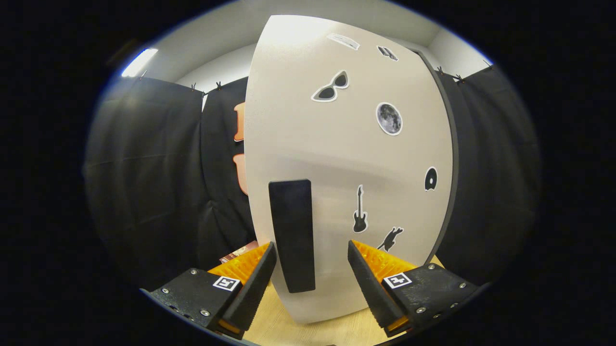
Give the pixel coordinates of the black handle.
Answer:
(292, 235)

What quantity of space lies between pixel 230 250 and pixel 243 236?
0.172m

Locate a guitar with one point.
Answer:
[359,216]

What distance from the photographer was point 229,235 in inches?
33.69

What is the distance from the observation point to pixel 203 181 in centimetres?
82.5

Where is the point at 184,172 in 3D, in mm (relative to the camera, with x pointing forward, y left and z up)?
(719, 776, 49)

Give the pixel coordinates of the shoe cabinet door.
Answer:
(346, 158)

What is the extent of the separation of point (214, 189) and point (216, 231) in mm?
318

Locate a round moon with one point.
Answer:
[389, 118]

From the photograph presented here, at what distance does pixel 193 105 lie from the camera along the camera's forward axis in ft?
2.478

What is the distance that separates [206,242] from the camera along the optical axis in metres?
0.765

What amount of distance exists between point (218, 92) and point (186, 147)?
1.730 ft

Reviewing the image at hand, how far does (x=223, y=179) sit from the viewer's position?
84.1 centimetres

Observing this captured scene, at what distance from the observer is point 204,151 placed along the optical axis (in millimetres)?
832

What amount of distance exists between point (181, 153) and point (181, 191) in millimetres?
271

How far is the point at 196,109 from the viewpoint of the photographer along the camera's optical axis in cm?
78.7

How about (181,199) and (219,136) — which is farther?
(219,136)

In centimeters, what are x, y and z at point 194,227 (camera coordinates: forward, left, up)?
(73.1, 73.0, -34.3)

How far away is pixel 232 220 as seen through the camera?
860mm
